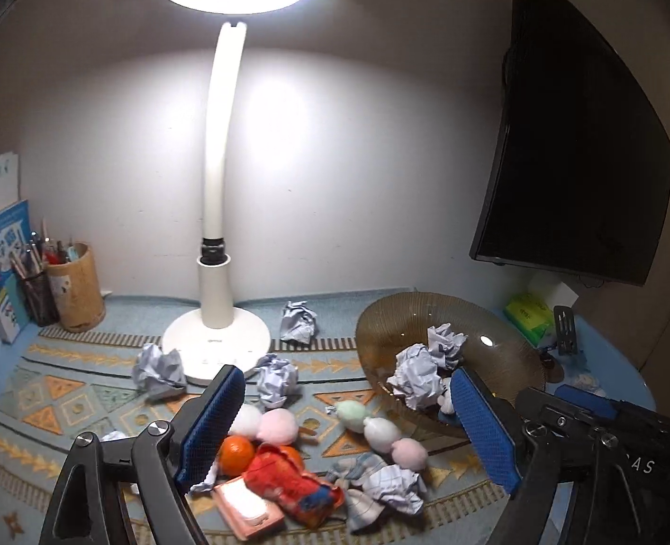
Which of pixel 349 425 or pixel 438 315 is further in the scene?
pixel 438 315

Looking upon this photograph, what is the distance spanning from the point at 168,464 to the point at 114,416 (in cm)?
29.6

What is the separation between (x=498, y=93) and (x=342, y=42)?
0.279 metres

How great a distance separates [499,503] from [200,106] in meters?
0.613

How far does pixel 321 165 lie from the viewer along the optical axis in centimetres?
40.1

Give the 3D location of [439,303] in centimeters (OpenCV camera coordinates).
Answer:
(17.1, 5.0, 45.6)

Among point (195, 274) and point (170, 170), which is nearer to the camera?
point (170, 170)

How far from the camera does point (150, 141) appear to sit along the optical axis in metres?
0.329

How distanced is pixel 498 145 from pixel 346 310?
359mm

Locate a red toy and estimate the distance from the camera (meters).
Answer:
(292, 484), 0.189 meters

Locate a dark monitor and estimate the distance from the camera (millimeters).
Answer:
[581,162], 336 millimeters

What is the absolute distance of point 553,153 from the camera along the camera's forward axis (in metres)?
0.328

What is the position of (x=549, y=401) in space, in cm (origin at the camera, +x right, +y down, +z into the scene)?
(12.0, 7.0, 11.8)

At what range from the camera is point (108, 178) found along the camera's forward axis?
1.087ft

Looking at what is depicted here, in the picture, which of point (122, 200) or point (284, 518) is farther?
point (122, 200)

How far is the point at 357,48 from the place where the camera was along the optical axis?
0.326 m

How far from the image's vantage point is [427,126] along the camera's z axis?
398 millimetres

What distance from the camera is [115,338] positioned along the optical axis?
34.5 cm

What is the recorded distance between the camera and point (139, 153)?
0.332 m

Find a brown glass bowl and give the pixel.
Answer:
(505, 361)

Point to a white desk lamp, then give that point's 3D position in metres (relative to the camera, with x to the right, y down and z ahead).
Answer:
(216, 337), at (-0.166, 0.089, 0.375)
